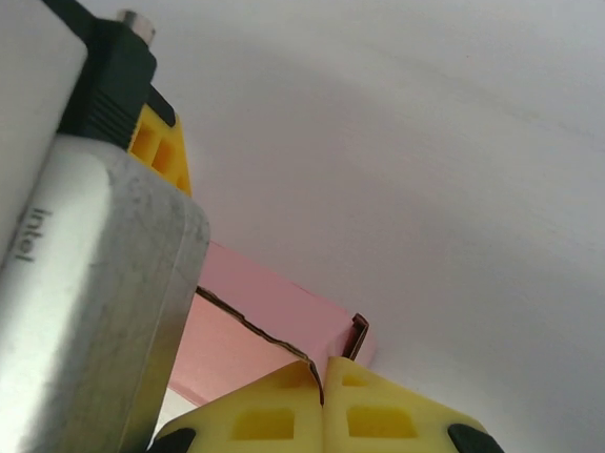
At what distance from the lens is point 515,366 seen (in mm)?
183

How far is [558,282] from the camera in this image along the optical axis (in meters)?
0.19

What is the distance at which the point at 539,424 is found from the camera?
174 millimetres

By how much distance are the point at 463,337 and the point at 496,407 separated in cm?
3.2

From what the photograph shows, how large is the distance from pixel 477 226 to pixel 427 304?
48mm

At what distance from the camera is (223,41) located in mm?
286

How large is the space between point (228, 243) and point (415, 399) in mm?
172

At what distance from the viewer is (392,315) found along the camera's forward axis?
20.1cm

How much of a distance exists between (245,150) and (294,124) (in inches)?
1.32

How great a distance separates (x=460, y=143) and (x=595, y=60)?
0.307 ft

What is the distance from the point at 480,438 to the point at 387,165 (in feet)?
0.60

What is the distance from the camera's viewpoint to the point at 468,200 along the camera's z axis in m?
0.21

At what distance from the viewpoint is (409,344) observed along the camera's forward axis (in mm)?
195

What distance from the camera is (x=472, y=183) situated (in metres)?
0.22

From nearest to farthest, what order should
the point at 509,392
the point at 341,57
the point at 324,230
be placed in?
the point at 509,392 < the point at 324,230 < the point at 341,57

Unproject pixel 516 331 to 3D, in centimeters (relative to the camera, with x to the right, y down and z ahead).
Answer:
(9.9, 4.9, 18.8)

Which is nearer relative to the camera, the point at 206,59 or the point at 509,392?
the point at 509,392

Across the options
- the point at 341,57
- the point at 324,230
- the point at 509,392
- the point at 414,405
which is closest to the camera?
the point at 414,405

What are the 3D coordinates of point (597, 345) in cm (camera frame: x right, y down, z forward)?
(13.2, 5.3, 18.0)

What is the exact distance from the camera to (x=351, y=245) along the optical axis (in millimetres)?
217

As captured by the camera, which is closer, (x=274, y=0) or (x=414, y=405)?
(x=414, y=405)

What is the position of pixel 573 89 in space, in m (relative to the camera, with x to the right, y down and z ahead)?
(0.152, -0.077, 0.224)

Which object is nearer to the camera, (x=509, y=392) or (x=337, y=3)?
(x=509, y=392)
